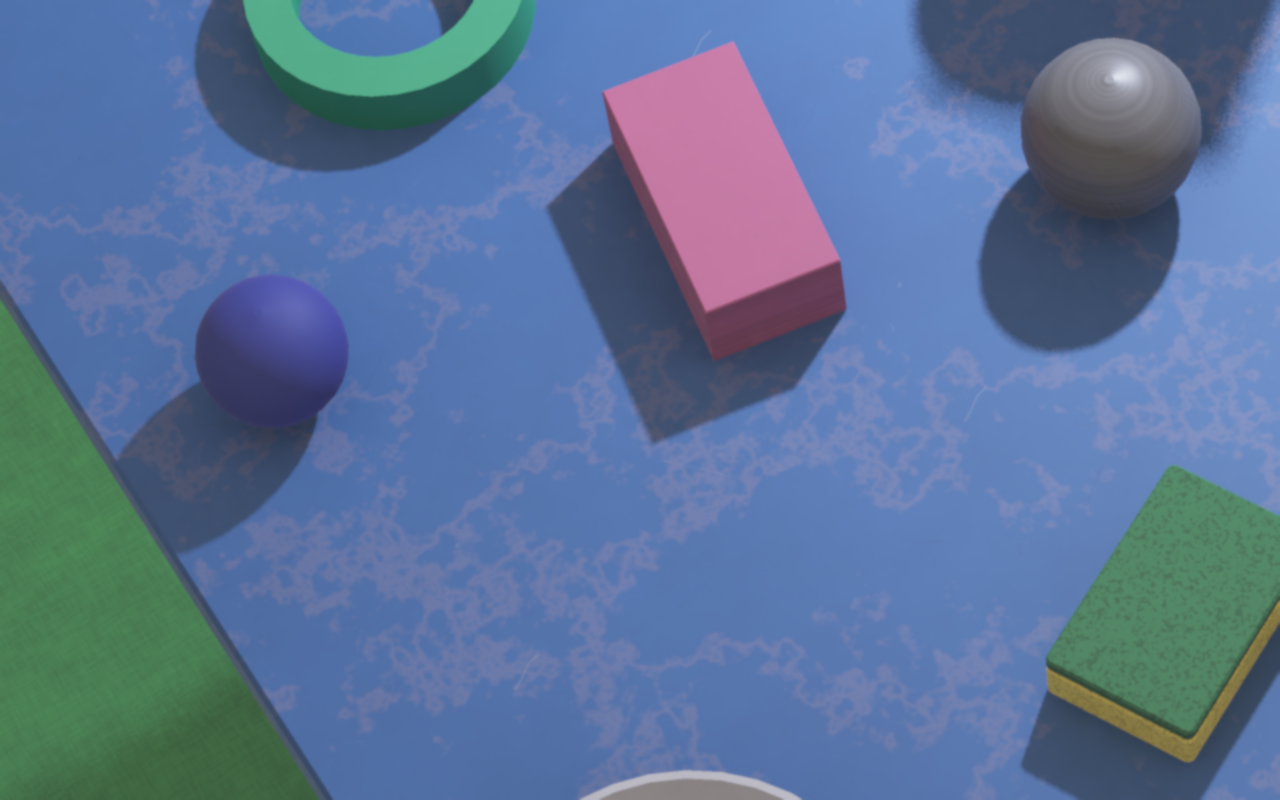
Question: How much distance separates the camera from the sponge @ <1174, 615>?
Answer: roughly 1.56 meters

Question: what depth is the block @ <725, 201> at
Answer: roughly 1.65 meters

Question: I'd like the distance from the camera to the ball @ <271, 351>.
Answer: roughly 1.62 meters

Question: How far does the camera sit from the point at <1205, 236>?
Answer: roughly 1.66 meters

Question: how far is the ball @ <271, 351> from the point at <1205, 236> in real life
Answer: roughly 0.35 meters

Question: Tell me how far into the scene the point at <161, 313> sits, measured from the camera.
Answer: roughly 1.69 meters

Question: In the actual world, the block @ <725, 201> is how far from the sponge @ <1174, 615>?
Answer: roughly 0.23 meters

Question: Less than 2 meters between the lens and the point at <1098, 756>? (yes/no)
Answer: yes

